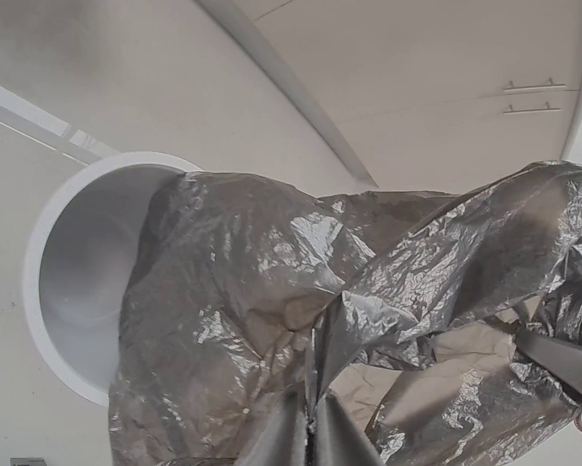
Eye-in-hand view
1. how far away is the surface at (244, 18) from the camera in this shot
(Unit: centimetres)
55.6 centimetres
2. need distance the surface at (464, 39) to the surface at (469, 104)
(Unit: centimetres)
19.3 centimetres
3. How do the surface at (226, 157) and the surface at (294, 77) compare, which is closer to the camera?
the surface at (226, 157)
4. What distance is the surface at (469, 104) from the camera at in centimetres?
58.2 centimetres
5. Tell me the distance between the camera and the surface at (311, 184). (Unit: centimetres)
90.6 centimetres
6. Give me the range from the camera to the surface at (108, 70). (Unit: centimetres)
39.0 centimetres
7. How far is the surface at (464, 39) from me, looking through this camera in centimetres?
43.2 centimetres
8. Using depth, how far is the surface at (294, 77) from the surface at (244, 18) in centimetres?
21.2 centimetres
